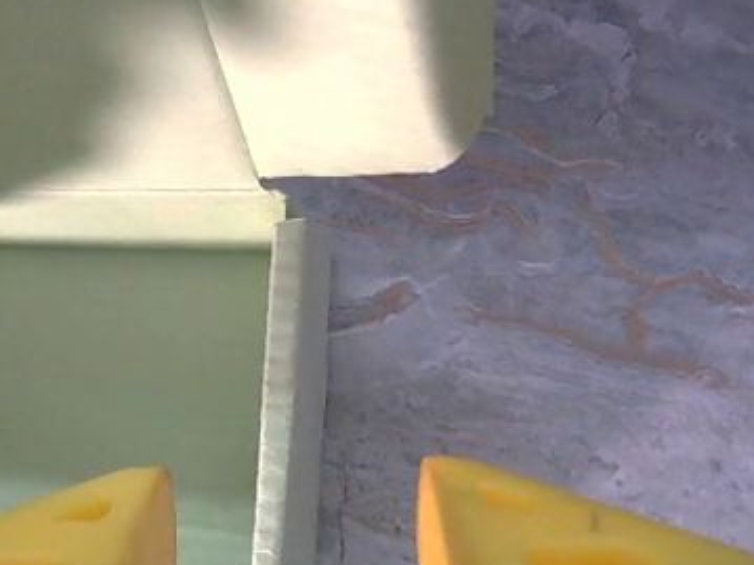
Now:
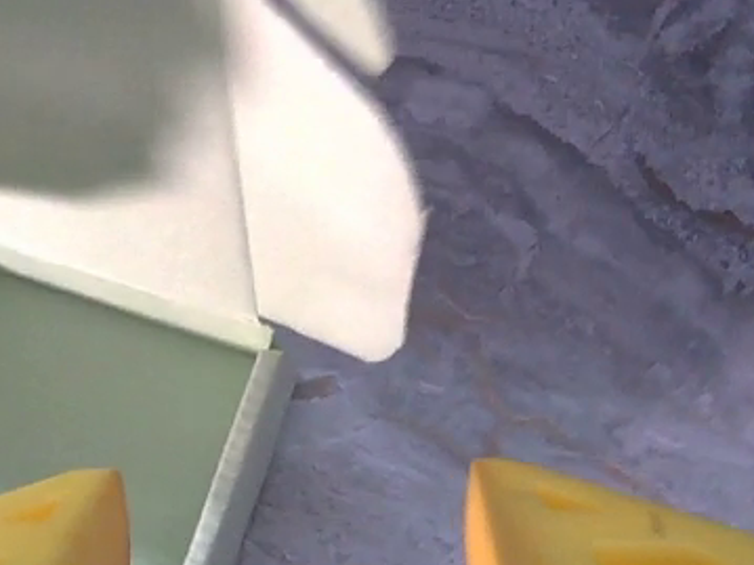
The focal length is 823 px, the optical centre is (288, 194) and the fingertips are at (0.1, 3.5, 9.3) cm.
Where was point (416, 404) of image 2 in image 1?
[523, 291]
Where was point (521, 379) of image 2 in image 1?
[655, 227]
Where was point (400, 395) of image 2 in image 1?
[498, 286]
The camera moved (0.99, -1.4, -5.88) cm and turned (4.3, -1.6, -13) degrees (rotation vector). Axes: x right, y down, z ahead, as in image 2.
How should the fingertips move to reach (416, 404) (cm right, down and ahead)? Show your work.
Same point in image 1: (523, 291)
Lens distortion: small
Without the rotation = (523, 291) rotated by (-4.3, 1.6, 13) degrees = (516, 409)
Shift in x = 516 - 416 = 100 px
Pixels from centre = 516 - 288 = 228 px
Depth = (focal length * move right - pixels from centre * move ahead) / shift = (823 * 0.99 - 228 * (-5.88)) / 100 = (814.77 - (-1340.64)) / 100 = 2155.41 / 100 = 21.6 cm
Right of the camera = (x - centre x) * depth / focal length = (416 - 288) * 21.6 / 823 = 3.4 cm
Down from the camera = (y - centre y) * depth / focal length = (404 - 194) * 21.6 / 823 = 5.5 cm
Offset = (right, down, depth) - fingertips = (3.4, 5.5, 21.6) - (0.1, 3.5, 9.3) = (3.3, 2.0, 12.3) cm
Would the fingertips close on that exact spot? no
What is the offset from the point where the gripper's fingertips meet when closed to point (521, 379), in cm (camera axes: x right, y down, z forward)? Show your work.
Same point in image 1: (655, 227)
Lens distortion: small
Without the rotation = (655, 227) rotated by (-4.3, 1.6, 13) degrees = (662, 376)
Shift in x = 662 - 521 = 141 px
Pixels from centre = 662 - 288 = 374 px
Depth = (focal length * move right - pixels from centre * move ahead) / shift = (823 * 0.99 - 374 * (-5.88)) / 141 = (814.77 - (-2199.12)) / 141 = 3013.89 / 141 = 21.4 cm
Right of the camera = (x - centre x) * depth / focal length = (521 - 288) * 21.4 / 823 = 6.1 cm
Down from the camera = (y - centre y) * depth / focal length = (379 - 194) * 21.4 / 823 = 4.8 cm
Offset = (right, down, depth) - fingertips = (6.1, 4.8, 21.4) - (0.1, 3.5, 9.3) = (6.0, 1.3, 12.1) cm
Would the fingertips close on that exact spot? no
